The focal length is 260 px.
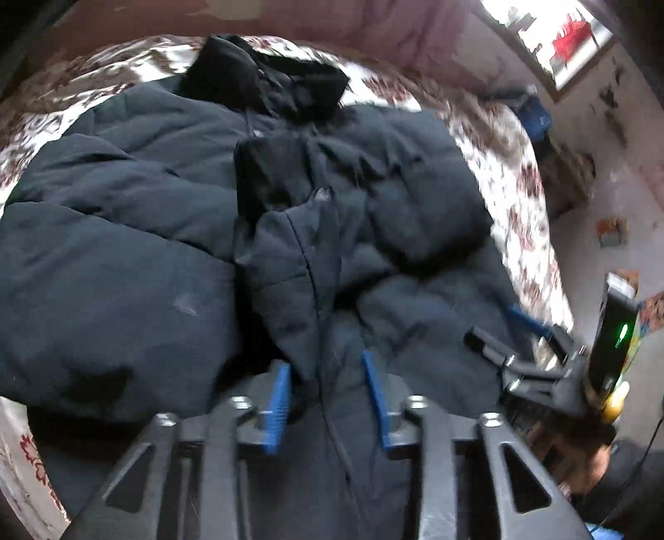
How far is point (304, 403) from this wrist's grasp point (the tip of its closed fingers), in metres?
0.062

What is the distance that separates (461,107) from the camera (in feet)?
2.421

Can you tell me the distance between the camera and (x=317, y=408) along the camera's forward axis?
0.172 meters

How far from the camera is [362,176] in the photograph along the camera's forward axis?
0.261m

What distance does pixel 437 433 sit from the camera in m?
0.059

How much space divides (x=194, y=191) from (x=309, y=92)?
25.2 cm

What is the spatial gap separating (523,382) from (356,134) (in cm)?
33.9

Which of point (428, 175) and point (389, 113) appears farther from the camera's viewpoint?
point (389, 113)

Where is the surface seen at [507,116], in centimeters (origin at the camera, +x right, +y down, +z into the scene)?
(75.1, -72.2, 68.4)

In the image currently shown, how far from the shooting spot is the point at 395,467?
0.170 m

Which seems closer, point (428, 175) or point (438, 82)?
point (428, 175)

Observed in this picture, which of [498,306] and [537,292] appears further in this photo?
[537,292]

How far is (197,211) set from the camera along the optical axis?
0.477 feet

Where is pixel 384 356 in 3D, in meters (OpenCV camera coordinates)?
(0.051, 0.062, 0.224)

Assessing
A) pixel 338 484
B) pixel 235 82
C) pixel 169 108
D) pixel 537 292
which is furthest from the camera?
pixel 537 292

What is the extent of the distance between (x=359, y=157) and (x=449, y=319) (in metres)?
0.202

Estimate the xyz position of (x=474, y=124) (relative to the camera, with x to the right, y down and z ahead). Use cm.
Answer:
(58.1, -65.3, 73.6)

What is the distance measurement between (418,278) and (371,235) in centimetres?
6.7

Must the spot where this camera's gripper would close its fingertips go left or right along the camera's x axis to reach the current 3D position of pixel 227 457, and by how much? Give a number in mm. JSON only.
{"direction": "left", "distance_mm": 25}

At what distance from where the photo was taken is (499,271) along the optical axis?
26.6 centimetres

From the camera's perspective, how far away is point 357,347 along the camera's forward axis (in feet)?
0.719

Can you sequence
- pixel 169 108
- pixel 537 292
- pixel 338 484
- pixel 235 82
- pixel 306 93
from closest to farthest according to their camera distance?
pixel 338 484 < pixel 169 108 < pixel 235 82 < pixel 306 93 < pixel 537 292

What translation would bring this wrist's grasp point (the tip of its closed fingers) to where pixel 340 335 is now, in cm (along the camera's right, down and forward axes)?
(1.0, 0.6, 8.6)

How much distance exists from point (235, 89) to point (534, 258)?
821 millimetres

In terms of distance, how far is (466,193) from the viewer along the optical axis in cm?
24.5

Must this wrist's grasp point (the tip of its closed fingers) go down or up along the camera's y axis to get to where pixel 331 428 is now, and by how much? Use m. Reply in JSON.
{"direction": "down", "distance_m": 0.069}

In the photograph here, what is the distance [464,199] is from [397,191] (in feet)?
0.256
